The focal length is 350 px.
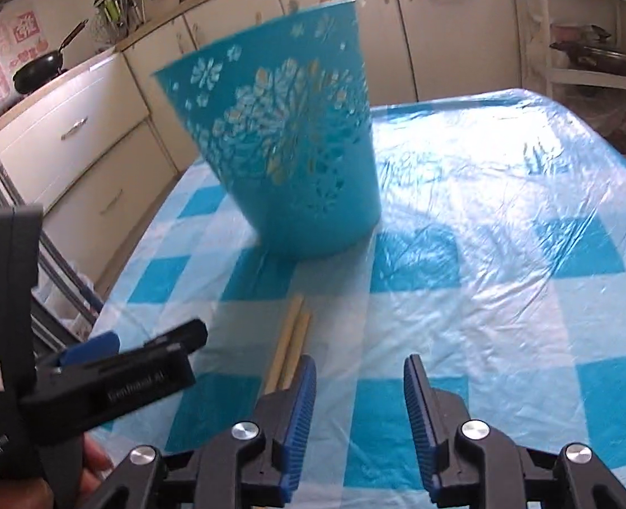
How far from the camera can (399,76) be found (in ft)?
3.360

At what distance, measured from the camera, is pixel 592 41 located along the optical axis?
58.6 centimetres

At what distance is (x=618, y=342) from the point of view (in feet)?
0.390

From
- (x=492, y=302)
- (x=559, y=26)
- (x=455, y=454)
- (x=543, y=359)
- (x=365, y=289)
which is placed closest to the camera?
(x=455, y=454)

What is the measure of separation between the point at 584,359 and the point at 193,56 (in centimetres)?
24.2

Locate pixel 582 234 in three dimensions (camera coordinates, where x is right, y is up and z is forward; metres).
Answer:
(0.176, 0.017, 0.176)

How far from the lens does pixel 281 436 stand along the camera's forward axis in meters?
0.077

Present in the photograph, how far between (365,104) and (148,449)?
0.202m

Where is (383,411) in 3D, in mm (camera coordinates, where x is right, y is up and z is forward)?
(32, -74, 147)

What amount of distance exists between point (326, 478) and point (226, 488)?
0.093 m

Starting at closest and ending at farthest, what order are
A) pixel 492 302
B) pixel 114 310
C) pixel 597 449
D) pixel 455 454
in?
pixel 455 454 → pixel 597 449 → pixel 492 302 → pixel 114 310

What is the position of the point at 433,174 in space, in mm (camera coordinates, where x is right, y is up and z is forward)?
(100, 69, 274)

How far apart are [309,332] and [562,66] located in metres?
0.969

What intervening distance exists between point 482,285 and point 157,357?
174 mm

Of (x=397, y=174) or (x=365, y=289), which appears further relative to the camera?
(x=397, y=174)

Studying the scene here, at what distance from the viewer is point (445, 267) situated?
200 millimetres

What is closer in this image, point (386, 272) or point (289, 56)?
point (289, 56)

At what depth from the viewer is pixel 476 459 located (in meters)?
0.062

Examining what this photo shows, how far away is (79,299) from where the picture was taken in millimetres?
565

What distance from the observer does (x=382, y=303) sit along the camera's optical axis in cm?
19.6

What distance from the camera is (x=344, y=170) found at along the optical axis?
20.5cm

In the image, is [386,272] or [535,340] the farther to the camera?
[386,272]

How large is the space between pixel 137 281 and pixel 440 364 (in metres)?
0.278
